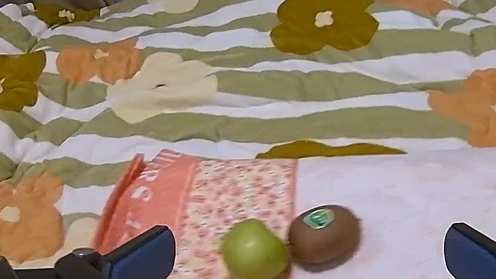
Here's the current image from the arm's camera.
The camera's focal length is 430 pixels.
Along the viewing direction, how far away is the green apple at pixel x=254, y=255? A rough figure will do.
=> Around 12 in
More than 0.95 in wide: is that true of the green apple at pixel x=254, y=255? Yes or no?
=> Yes
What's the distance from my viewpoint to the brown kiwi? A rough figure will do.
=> Around 13 in
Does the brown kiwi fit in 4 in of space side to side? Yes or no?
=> Yes
